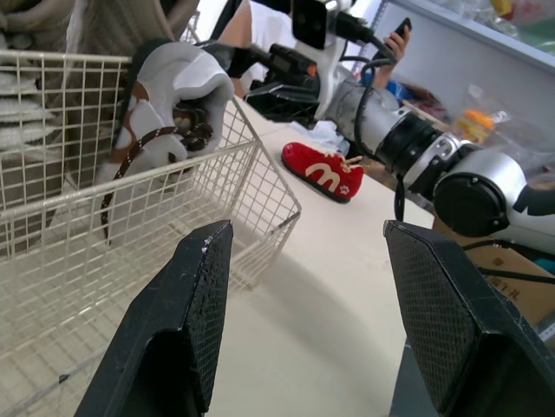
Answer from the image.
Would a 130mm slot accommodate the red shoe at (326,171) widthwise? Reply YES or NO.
YES
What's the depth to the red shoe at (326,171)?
599mm
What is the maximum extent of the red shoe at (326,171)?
157mm
